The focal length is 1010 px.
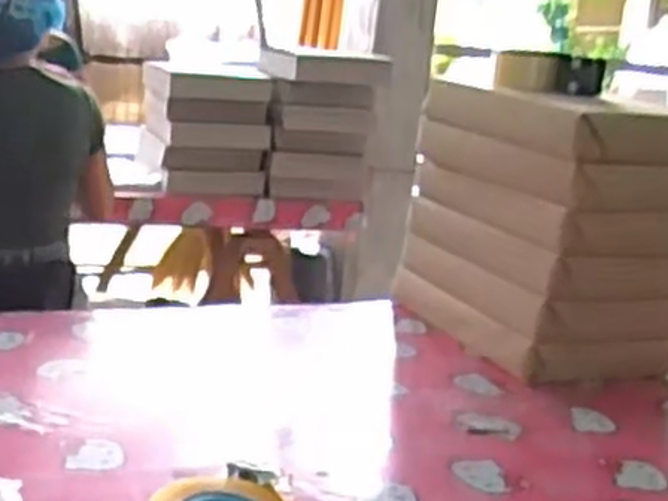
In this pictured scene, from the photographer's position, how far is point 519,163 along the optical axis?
143.3 cm

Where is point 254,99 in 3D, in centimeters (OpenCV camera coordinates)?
(-19.4, -36.7, 246.3)

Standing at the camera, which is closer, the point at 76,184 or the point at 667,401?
the point at 667,401

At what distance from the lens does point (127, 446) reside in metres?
1.067

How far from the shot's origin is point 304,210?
2550 millimetres

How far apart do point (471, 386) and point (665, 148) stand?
0.387 meters

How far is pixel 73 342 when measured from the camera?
1374 millimetres

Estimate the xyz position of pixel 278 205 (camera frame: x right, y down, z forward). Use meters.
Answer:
(-0.140, -0.113, 2.533)

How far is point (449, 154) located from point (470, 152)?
0.170 ft

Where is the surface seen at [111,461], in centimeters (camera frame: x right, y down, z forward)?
(-23.1, 22.0, 103.2)

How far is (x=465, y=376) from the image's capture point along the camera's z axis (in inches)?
55.57

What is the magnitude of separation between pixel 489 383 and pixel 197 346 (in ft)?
1.352

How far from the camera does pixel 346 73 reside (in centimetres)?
250.7

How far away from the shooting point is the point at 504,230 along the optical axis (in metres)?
1.469

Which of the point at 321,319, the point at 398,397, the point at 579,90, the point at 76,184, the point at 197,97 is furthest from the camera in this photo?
the point at 197,97

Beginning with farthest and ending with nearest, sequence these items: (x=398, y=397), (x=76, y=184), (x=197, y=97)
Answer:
(x=197, y=97) > (x=76, y=184) > (x=398, y=397)

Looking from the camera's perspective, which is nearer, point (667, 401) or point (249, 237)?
point (667, 401)

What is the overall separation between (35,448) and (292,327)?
68.0cm

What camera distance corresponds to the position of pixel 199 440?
3.596 ft

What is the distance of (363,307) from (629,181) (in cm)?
57.7

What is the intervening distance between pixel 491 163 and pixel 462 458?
19.64 inches

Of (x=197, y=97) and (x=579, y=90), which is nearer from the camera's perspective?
(x=579, y=90)

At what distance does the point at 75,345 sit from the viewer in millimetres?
1368
